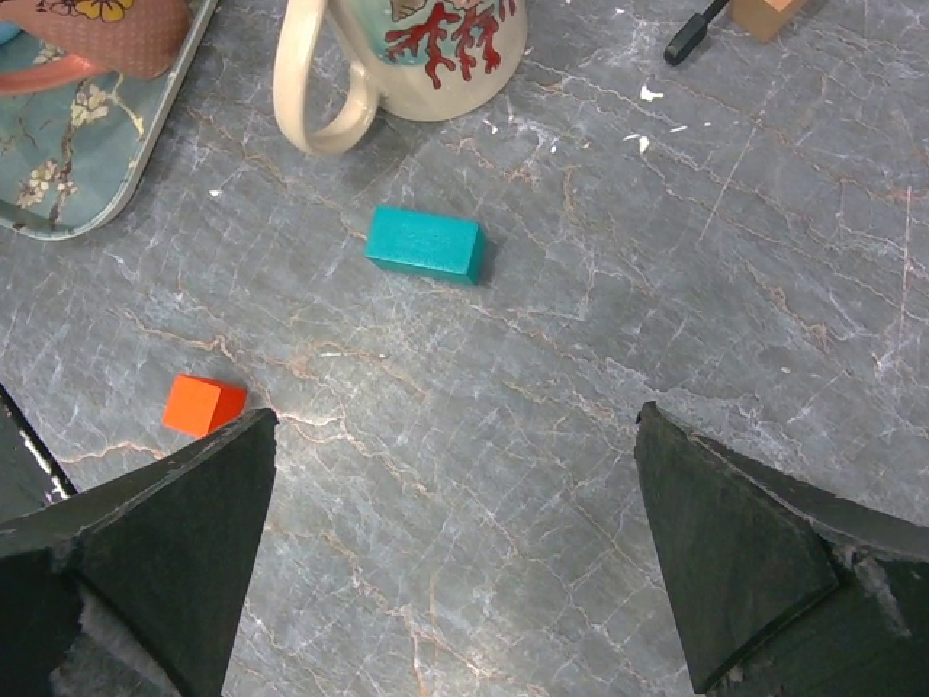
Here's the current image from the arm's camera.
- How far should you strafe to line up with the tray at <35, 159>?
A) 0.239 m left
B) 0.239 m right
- A) 0.239 m left
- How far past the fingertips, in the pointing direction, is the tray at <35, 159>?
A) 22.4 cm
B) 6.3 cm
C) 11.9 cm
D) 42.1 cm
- A) 22.4 cm
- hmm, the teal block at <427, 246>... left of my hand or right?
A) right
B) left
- B) left
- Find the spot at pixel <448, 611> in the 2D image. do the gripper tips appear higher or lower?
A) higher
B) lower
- A) higher
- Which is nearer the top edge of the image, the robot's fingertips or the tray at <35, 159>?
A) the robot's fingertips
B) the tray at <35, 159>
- B) the tray at <35, 159>
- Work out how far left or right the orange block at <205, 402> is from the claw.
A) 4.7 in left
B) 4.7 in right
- A) 4.7 in left
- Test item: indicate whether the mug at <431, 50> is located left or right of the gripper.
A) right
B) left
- B) left
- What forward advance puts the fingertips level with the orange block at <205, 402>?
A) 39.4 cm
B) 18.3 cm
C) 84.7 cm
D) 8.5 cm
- D) 8.5 cm
